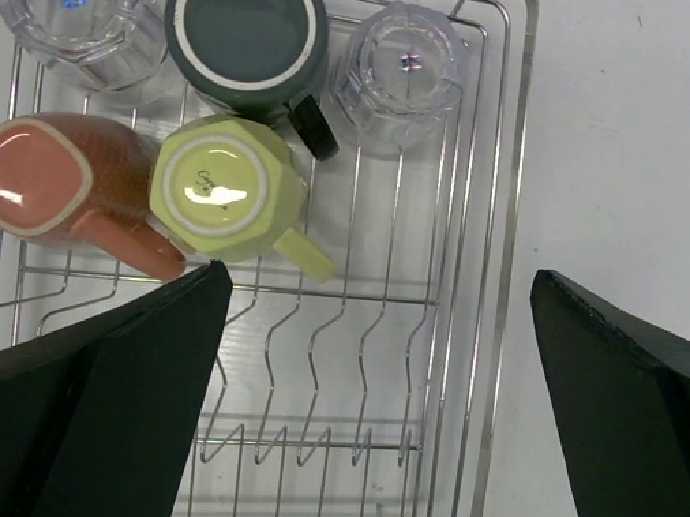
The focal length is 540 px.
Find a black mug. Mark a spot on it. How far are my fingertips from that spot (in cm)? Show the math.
Where the fingertips would meet: pixel (379, 278), depth: about 14.9 cm
Black mug: pixel (246, 27), depth: about 27.2 cm
Ahead = object depth - fingertip depth = 27.2 - 14.9 = 12.3 cm
Right of the fingertips: about -7.3 cm
Down from the fingertips: about -11.3 cm
Total distance = sqrt(ahead^2 + right^2 + down^2) = sqrt(12.3^2 + (-7.3)^2 + (-11.3)^2) = 18.2 cm
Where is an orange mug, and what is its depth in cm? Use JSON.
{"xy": [52, 176], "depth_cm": 24.1}
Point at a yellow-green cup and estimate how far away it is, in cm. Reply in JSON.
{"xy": [227, 188], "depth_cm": 24.8}
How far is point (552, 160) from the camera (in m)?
0.429
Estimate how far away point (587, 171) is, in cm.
43.5
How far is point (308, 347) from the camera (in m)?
0.395
